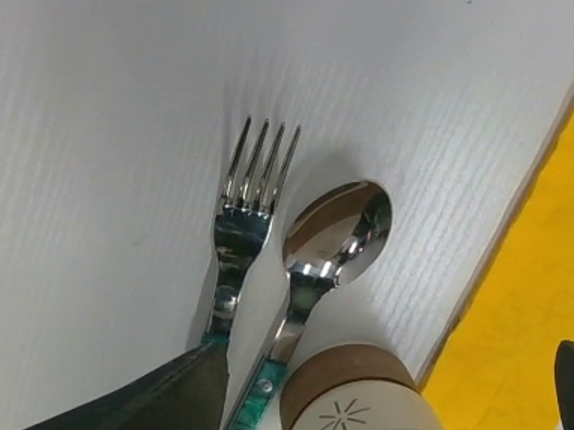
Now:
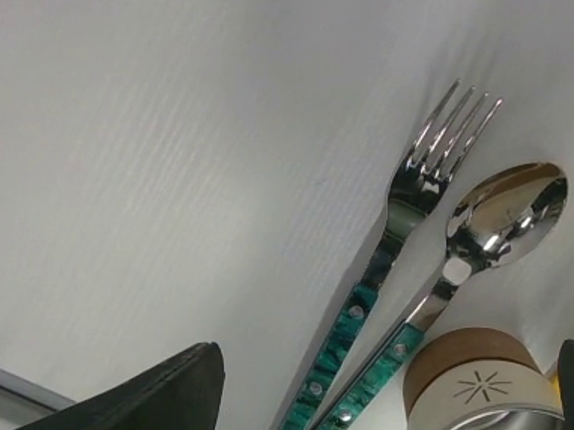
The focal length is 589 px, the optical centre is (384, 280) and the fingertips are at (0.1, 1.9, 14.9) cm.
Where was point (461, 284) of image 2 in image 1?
[311, 308]
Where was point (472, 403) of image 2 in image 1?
out of view
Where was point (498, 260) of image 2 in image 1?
[338, 283]
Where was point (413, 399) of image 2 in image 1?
out of view
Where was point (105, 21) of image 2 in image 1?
out of view
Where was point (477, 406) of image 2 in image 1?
out of view
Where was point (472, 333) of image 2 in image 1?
[333, 354]
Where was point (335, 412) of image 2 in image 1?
out of view
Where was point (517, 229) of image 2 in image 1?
[346, 254]
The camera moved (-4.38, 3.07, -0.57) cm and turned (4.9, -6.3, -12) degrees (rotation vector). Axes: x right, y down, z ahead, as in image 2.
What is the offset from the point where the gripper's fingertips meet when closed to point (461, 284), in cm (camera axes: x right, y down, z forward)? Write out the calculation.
In image 1: (311, 308)
Lens distortion: small
Corrected for the turn = (311, 308) rotated by (-4.9, 6.3, 12) degrees = (366, 349)
Shift in x = 366 − 461 = -95 px
Pixels from centre = 366 − 384 = -18 px
Depth = (focal length × move right − pixels from centre × move ahead) ÷ shift = (589 × (-4.38) − (-18) × (-0.57)) ÷ (-95) = (-2579.82 − 10.26) ÷ (-95) = -2590.08 ÷ (-95) = 27.3 cm
Right of the camera = (x − centre x) × depth ÷ focal length = (461 − 384) × 27.3 ÷ 589 = 3.6 cm
Down from the camera = (y − centre y) × depth ÷ focal length = (284 − 280) × 27.3 ÷ 589 = 0.2 cm
Offset = (right, down, depth) − fingertips = (3.6, 0.2, 27.3) − (0.1, 1.9, 14.9) = (3.5, -1.7, 12.4) cm
Would the fingertips close on that exact spot? no
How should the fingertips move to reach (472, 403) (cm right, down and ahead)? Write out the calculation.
In image 1: out of view, so can't triangulate
Estimated depth ≈ 22.5 cm
Right of the camera = (x − centre x) × depth ÷ focal length = (472 − 384) × 22.5 ÷ 589 = 3.4 cm
Down from the camera = (y − centre y) × depth ÷ focal length = (403 − 280) × 22.5 ÷ 589 = 4.7 cm
Offset = (right, down, depth) − fingertips = (3.4, 4.7, 22.5) − (0.1, 1.9, 14.9) = (3.3, 2.8, 7.6) cm
Would the fingertips close on that exact spot? no
